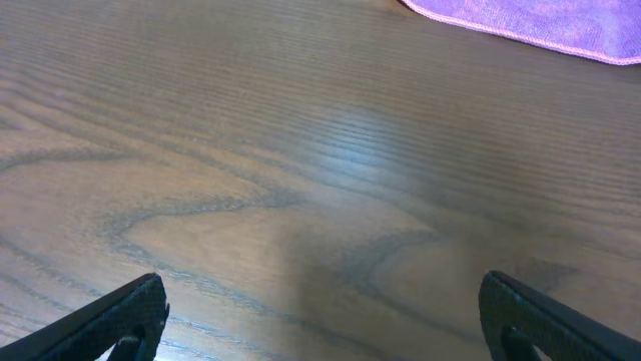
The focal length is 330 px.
the cloth at pixel <584, 28> offset from gripper (L/R)	Right: 21 centimetres
